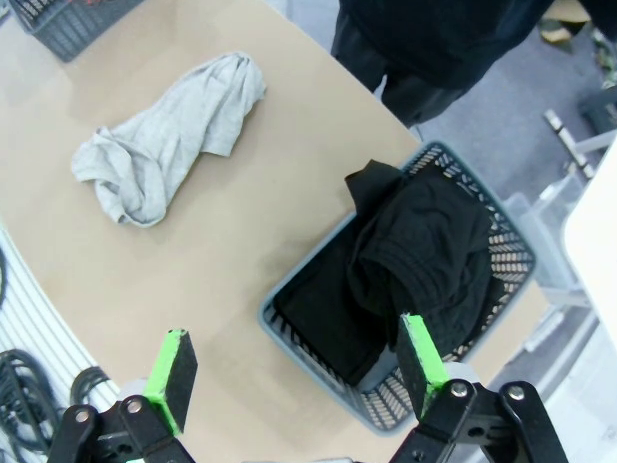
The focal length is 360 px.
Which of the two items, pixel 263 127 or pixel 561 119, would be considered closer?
pixel 263 127

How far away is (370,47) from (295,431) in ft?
2.32

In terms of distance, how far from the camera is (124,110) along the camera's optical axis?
0.51 metres

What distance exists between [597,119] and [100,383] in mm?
2413

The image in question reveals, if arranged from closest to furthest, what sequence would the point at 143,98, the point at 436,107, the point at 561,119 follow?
1. the point at 143,98
2. the point at 436,107
3. the point at 561,119

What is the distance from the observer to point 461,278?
0.36 m

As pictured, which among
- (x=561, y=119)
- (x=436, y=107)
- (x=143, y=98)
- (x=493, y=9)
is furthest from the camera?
(x=561, y=119)

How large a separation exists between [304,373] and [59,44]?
2.175ft

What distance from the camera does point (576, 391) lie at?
1248 millimetres

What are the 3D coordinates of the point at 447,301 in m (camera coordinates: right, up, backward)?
(0.144, -0.072, -0.354)

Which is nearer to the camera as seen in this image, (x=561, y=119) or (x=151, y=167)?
(x=151, y=167)

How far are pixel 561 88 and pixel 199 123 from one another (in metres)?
2.06

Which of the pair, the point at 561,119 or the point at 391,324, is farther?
the point at 561,119

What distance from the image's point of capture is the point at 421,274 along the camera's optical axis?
0.35m

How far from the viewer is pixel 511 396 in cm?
8.4

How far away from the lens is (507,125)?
1.54 metres

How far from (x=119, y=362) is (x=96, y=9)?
0.57 m

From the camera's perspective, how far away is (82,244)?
1.584 ft

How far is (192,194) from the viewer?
1.652 ft

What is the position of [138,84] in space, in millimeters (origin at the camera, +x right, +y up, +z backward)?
(-274, 238, -512)

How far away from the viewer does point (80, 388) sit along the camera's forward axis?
1.899 ft

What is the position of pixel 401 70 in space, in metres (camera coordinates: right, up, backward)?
(0.188, 0.328, -0.675)

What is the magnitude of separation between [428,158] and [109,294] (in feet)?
1.58
